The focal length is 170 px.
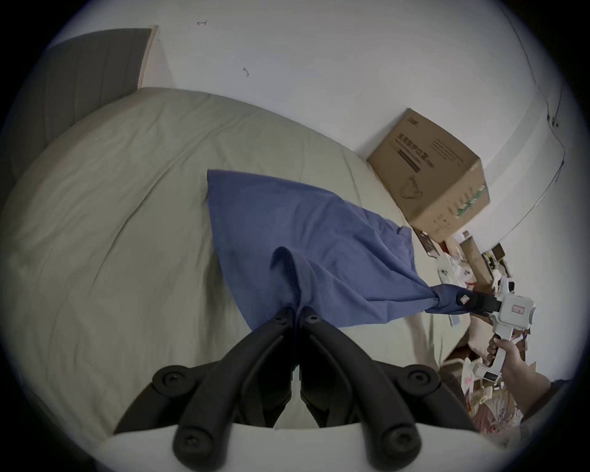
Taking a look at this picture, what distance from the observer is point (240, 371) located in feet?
0.17

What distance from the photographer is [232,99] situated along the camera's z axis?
0.66 m

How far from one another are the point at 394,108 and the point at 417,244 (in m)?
0.84

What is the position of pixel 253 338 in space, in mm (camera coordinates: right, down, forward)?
(-20, 49, 73)

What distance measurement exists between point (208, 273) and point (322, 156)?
1.981ft

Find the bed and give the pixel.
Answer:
(104, 223)

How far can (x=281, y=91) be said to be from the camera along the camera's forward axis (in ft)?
2.28

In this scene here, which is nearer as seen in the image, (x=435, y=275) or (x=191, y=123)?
(x=191, y=123)

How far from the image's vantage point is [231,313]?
183 millimetres

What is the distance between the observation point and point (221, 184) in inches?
10.31

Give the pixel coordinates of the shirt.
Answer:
(305, 242)

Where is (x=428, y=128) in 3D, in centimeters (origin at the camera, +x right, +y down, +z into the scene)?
(73.1, -59.5, 65.1)

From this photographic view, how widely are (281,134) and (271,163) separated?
0.865 feet

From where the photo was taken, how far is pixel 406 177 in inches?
30.99

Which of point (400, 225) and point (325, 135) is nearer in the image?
point (400, 225)

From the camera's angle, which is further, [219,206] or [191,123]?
[191,123]

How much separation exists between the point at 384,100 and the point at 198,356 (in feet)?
4.19

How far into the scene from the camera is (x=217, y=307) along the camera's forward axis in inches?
7.05

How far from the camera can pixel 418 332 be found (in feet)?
1.06
